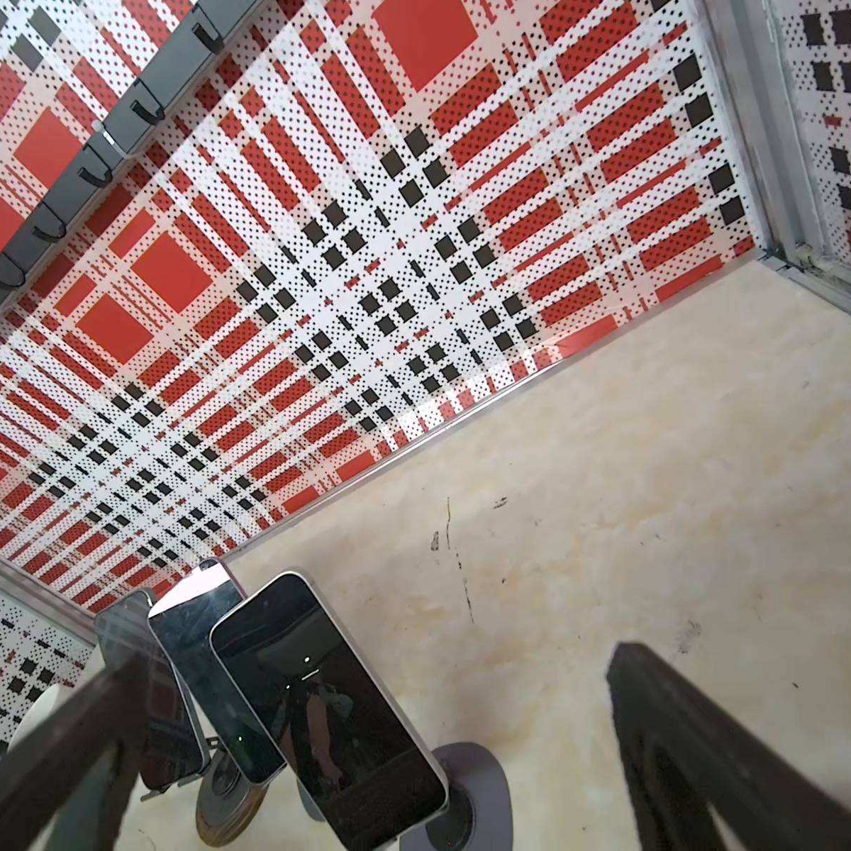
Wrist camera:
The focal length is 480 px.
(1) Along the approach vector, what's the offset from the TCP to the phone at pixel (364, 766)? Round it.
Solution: 0.09 m from the fingertips.
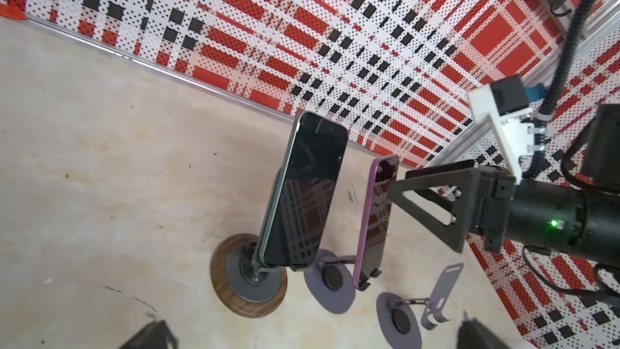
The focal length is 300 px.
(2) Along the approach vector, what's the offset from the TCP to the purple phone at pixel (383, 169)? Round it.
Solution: 0.23 m from the fingertips.
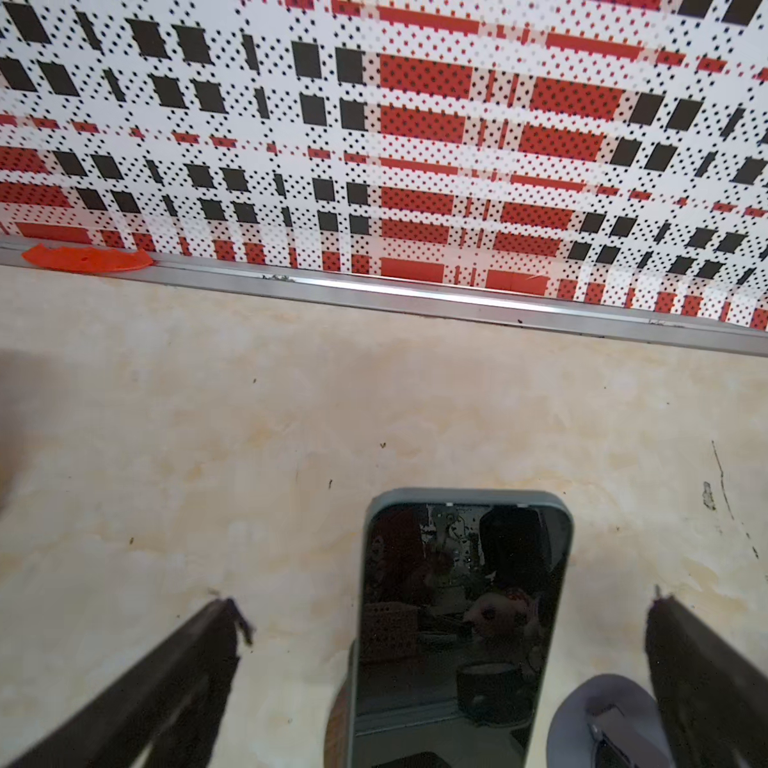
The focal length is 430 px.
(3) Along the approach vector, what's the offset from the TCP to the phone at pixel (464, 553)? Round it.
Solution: 0.04 m from the fingertips.
